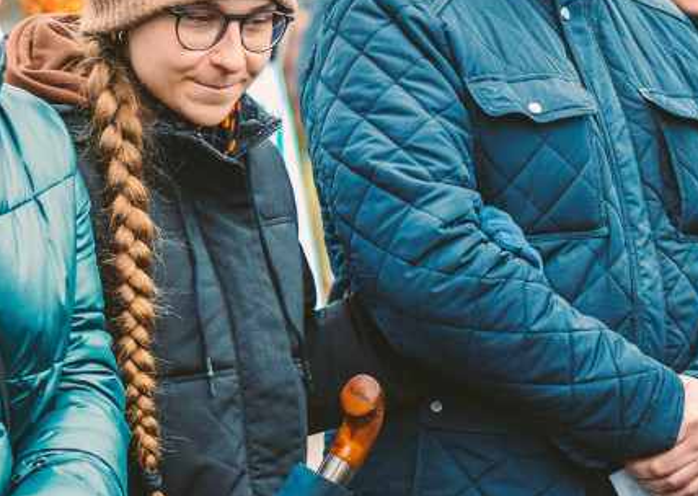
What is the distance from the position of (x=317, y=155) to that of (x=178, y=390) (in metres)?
0.48

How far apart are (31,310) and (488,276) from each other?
0.74 meters

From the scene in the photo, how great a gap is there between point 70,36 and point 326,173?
558 millimetres

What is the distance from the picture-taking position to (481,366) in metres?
2.82

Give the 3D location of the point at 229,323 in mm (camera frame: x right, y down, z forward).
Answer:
(-192, 122, 2843)

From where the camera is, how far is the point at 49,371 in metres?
2.51

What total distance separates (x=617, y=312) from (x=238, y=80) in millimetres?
725

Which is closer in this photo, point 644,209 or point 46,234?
point 46,234

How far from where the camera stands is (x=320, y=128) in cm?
298

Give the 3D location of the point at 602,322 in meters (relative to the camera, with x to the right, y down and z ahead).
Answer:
(0.41, 0.12, 2.94)

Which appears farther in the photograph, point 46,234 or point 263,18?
point 263,18

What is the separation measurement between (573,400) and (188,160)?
0.73 meters

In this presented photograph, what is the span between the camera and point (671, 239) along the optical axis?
3.06 m

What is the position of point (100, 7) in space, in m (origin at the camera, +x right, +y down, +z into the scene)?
(-0.43, -0.42, 3.04)

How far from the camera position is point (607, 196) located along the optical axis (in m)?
2.95

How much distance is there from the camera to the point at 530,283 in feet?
9.17

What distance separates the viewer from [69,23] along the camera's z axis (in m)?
3.20

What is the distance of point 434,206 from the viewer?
2.80m

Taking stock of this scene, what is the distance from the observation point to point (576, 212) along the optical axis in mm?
2925

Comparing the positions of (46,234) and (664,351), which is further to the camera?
(664,351)

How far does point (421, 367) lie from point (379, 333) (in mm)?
100
